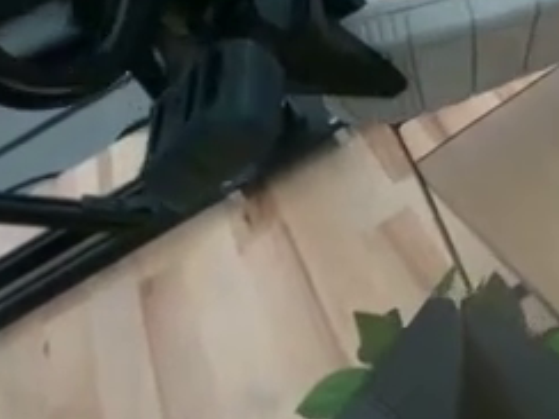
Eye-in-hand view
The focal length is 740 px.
**Say how far the spot at pixel (303, 10) is from the spot at pixel (273, 326). Answer in inches. Roughly is fine.**
13in.

**What distance separates the spot at pixel (175, 67) from the spot at pixel (269, 291), in inches? Roughly is fine.**
14in.

**How far is the spot at pixel (156, 159) from me, looking through this camera, in inches? Roughly is fine.**
9in.

**does the spot at pixel (273, 326) exceed 9in in distance from the camera
(Y/N)**
Y.

**Say the depth of the spot at pixel (303, 10). Answer in inches. Roughly is fine.**
10in.

**need distance the spot at pixel (445, 319) to the spot at pixel (88, 312)
Answer in inches. Roughly is fine.**
24in.

**Can you tell me which is farther away, the spot at pixel (175, 67) or the spot at pixel (445, 319)?**
The spot at pixel (175, 67).

**What depth would a depth sensor at the camera report for the spot at pixel (88, 312), in inches? Roughly is fine.**
26in.

